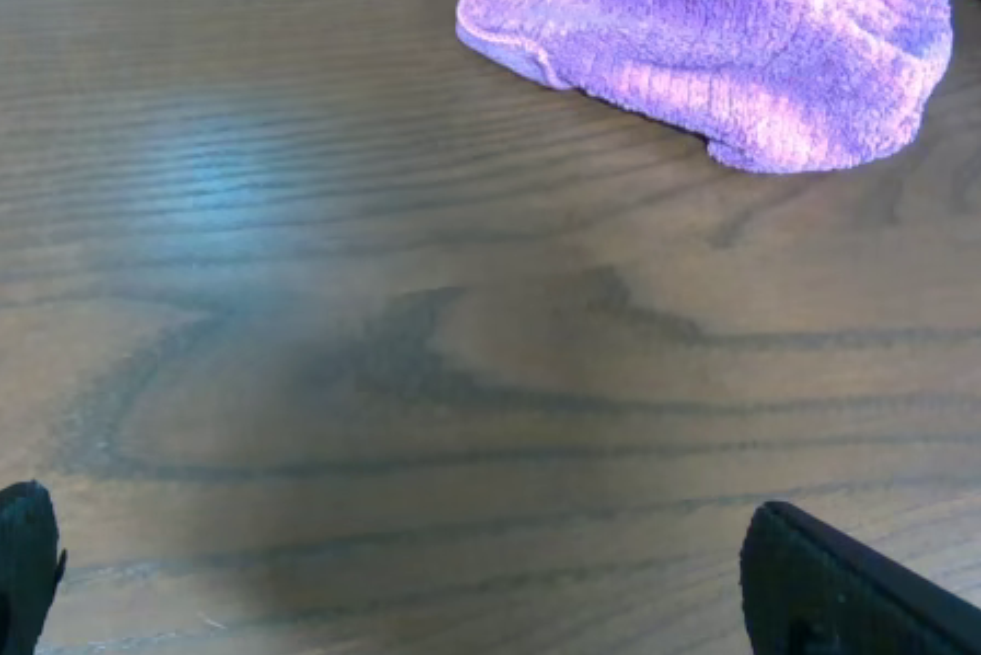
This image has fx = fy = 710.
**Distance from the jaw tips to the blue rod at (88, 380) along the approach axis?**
No blue rod in view.

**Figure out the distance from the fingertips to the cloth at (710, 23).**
About 23.2 centimeters.

